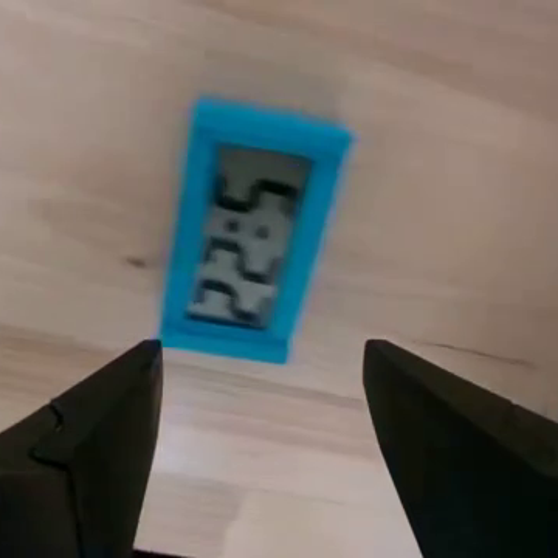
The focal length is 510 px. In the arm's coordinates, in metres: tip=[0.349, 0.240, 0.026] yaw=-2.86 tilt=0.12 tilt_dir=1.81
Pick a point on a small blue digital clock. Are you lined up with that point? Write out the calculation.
Small blue digital clock: at (253, 254)
Spot straight below the gripper: (264, 302)
Offset right in the picture: about -0.003 m
Offset up in the picture: about 0.013 m
Picture right, in the arm's axes = (cos(yaw), sin(yaw)) = (cos(-2.86), sin(-2.86)) = (-0.961, -0.278)
Picture up, in the arm's axes = (-sin(yaw), cos(yaw)) = (0.278, -0.961)
Move = offset right * picture right + offset up * picture up = -0.003 * (-0.961, -0.278) + 0.013 * (0.278, -0.961) = (0.006, -0.012) m
Goal = tip + move = (0.349, 0.240) + (0.006, -0.012) = (0.355, 0.228) m
Length of the move = sqrt(0.006^2 + (-0.012)^2) = 0.013 m
Lined up (within 0.02 m)? 0.013 < 0.02, so yes
